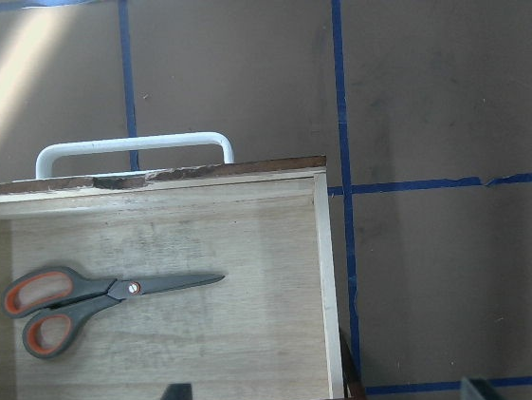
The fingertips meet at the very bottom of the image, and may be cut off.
(1) Does the white bar handle at pixel (49, 154) lie left or right of the jaws?
Solution: left
(2) How far in the gripper's pointing direction does the scissors at pixel (64, 298) lie beyond the fingertips? Roughly is fine. Write numbers in words.
Solution: twenty-two centimetres
(3) how far is the white bar handle at pixel (49, 154) in front of gripper along the direction its pointing
Roughly is fine. Write numbers in words.
Solution: twenty-one centimetres
